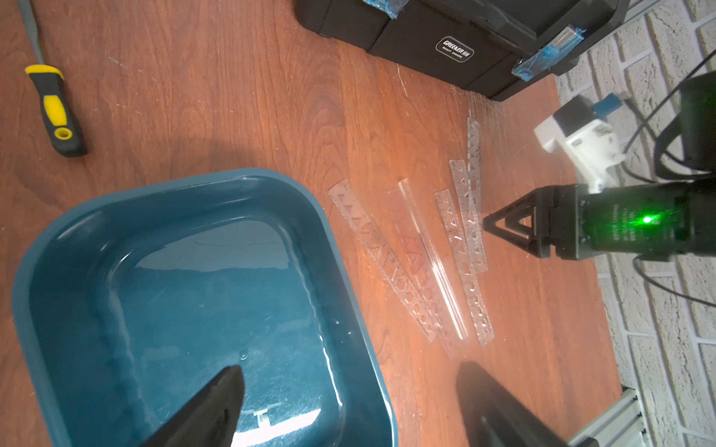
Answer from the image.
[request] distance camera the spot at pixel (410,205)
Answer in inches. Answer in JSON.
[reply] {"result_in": 12.6}
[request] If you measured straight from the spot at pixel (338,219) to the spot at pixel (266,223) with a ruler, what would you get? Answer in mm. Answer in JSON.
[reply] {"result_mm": 75}
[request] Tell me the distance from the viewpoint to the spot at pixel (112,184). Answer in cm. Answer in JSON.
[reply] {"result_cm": 19.0}
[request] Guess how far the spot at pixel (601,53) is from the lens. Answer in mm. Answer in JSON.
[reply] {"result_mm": 546}
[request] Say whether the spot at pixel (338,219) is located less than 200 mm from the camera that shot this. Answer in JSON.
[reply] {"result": false}
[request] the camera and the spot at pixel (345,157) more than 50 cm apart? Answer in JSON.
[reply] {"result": false}
